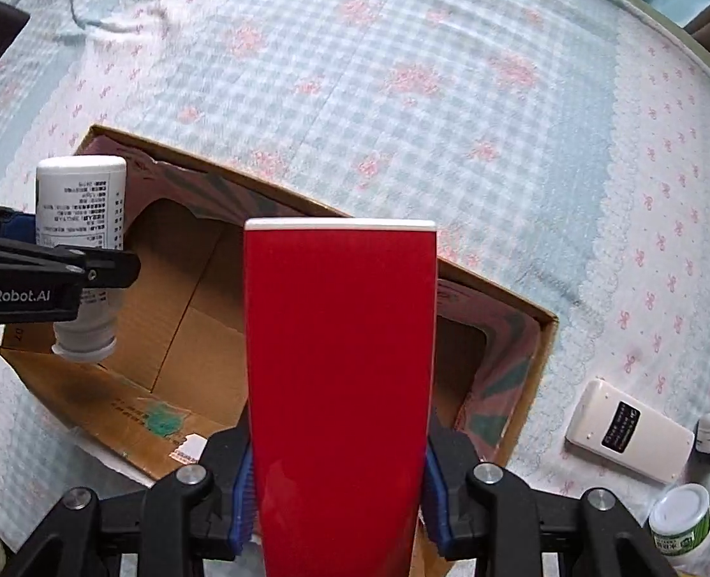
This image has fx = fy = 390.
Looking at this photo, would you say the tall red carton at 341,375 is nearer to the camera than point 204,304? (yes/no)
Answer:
Yes
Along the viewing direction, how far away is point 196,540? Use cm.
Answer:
I'd say 6 centimetres.
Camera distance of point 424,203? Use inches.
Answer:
Looks like 12 inches.
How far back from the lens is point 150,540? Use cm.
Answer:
Approximately 5 centimetres.
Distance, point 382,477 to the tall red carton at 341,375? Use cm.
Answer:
Close to 3 centimetres.
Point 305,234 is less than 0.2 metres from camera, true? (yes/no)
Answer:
Yes
